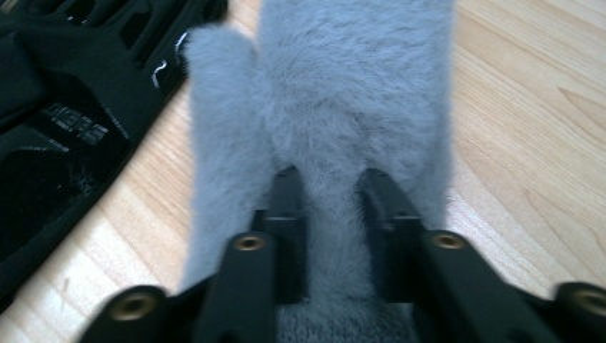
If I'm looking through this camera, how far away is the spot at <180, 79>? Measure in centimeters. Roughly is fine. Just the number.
13

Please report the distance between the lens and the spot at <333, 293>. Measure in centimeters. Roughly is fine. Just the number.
9

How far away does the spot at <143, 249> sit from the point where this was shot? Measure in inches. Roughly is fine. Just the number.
4

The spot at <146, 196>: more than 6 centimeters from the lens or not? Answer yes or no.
Yes.

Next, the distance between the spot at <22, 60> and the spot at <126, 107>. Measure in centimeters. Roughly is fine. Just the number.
4

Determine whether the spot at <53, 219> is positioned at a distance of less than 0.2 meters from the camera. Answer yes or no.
Yes.

